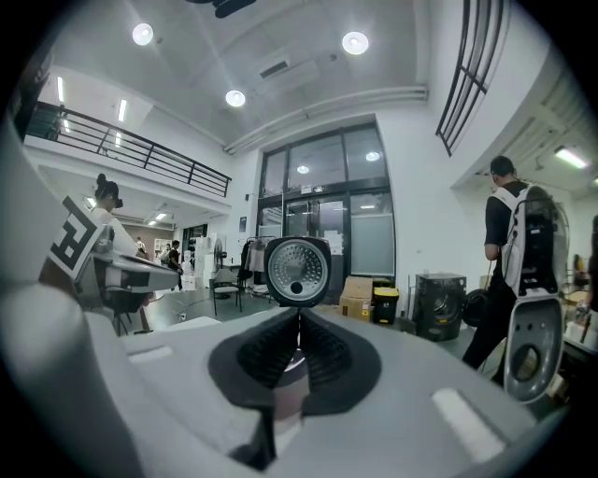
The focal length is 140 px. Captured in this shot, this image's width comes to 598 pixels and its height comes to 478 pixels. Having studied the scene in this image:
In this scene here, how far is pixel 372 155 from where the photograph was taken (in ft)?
9.272

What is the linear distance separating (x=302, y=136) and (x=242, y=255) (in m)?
3.754

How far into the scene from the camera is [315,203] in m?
3.334

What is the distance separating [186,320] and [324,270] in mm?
2548

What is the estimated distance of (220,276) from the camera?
2504 millimetres

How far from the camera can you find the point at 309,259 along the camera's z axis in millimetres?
506

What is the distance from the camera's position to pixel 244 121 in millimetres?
3409

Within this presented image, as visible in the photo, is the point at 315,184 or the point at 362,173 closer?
the point at 362,173

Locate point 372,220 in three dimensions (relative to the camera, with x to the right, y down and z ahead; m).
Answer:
(1.502, -0.410, 2.757)

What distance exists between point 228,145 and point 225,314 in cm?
534.5

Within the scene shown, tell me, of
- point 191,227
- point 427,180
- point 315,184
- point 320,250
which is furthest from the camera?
point 191,227

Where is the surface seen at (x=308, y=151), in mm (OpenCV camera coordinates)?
(234, -2501, 3595)

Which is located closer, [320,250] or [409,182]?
[320,250]

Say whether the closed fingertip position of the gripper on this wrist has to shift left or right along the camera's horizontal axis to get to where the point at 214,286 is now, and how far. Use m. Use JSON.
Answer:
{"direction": "left", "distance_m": 1.603}

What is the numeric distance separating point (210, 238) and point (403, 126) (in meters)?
6.160

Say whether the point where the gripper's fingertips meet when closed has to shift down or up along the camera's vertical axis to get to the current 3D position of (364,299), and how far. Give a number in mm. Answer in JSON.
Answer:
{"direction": "down", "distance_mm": 835}

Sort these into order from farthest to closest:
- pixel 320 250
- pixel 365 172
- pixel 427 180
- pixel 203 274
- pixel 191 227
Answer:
pixel 191 227
pixel 203 274
pixel 365 172
pixel 427 180
pixel 320 250

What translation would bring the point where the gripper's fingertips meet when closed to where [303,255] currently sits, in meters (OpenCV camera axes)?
(0.017, 0.002, 0.406)

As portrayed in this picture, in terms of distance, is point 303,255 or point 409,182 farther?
point 409,182

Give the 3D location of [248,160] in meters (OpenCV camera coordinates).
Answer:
(-1.761, -2.703, 4.220)

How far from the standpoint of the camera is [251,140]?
390.1 cm

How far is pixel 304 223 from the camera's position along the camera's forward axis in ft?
11.236

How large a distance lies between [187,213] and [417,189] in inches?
270.44

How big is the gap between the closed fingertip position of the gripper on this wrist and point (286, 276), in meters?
0.435

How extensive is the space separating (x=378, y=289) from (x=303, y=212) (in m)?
2.386

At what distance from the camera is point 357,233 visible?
9.411ft

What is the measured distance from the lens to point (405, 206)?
87.32 inches
